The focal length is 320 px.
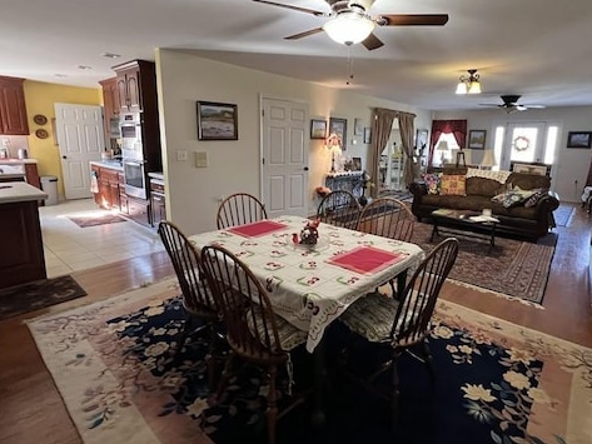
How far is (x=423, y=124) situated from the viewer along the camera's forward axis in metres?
9.31

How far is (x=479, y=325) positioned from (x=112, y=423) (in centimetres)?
248

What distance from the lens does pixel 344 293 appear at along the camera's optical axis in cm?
155

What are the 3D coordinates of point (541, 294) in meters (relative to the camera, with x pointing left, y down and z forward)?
(-2.39, 0.70, 2.88)

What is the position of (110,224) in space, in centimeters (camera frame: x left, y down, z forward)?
(293, -1, 564)

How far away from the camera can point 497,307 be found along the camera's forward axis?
2723mm

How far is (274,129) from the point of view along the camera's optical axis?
5.09 meters

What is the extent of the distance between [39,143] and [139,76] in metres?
3.86

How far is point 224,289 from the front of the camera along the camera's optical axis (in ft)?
5.33

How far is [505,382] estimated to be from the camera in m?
1.91

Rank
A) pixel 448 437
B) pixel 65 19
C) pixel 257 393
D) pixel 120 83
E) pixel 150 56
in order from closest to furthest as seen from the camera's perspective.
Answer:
pixel 448 437
pixel 257 393
pixel 65 19
pixel 150 56
pixel 120 83

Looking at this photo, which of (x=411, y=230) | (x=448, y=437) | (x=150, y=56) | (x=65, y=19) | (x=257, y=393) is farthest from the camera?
(x=150, y=56)

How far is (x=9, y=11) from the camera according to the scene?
2.80 m

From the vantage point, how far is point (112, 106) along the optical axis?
5952mm

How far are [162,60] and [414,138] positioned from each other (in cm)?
716

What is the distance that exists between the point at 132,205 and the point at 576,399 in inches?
235

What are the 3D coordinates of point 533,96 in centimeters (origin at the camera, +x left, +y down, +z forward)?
(-497, -261, 584)

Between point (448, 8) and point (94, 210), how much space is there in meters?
6.77

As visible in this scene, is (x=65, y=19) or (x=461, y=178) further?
(x=461, y=178)

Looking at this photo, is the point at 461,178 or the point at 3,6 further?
the point at 461,178

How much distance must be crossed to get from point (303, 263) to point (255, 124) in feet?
11.4

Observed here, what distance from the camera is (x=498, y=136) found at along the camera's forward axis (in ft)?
27.5
